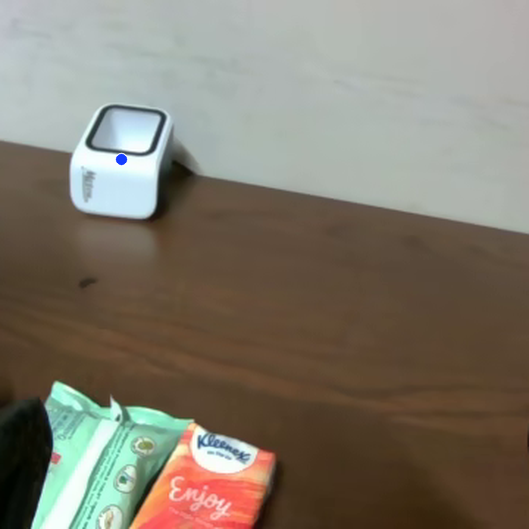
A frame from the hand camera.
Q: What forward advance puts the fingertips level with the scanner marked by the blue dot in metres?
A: about 0.396m
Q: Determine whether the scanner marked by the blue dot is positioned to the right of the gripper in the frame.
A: no
